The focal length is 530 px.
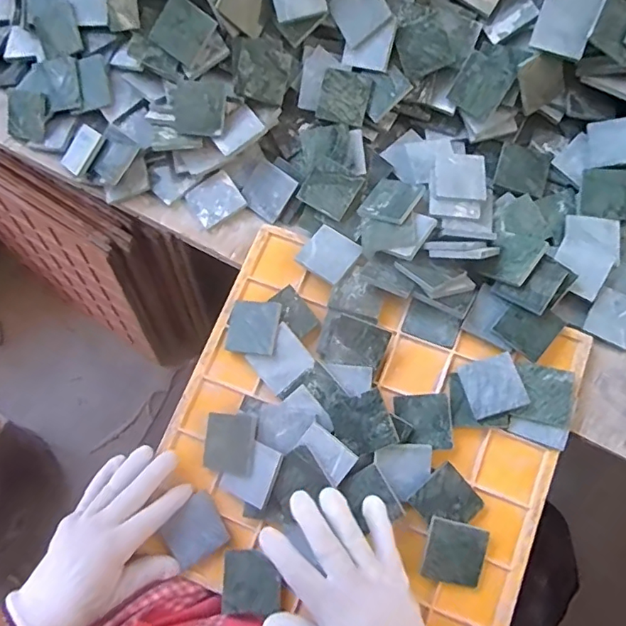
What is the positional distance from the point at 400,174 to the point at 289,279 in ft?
0.52

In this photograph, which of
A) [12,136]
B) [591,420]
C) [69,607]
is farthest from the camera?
[12,136]

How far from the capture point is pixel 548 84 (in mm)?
535

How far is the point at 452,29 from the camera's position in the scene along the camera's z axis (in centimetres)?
53.1

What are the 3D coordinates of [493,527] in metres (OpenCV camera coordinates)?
(0.152, 0.181, 0.432)

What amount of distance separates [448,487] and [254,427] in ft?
0.56

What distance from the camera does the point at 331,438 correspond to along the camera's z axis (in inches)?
17.37

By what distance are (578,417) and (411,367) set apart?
0.493ft

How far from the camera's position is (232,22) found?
54.2cm

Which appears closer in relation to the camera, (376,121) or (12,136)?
(376,121)

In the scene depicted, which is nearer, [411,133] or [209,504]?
[209,504]

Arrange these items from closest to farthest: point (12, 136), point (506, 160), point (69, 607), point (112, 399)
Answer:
1. point (69, 607)
2. point (506, 160)
3. point (12, 136)
4. point (112, 399)

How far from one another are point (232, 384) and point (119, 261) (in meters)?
0.35

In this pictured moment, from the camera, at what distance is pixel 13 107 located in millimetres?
601

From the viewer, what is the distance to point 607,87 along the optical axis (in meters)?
0.52

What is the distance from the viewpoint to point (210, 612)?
0.44 metres

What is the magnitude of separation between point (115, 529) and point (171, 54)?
0.46 meters

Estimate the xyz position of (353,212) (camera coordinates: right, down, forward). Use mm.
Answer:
(41, -100, 530)

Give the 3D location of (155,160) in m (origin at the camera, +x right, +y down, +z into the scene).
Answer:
(-0.171, -0.164, 0.581)

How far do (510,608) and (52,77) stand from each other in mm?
682

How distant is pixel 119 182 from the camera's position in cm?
56.7

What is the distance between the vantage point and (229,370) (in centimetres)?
51.0

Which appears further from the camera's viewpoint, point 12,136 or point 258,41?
point 12,136
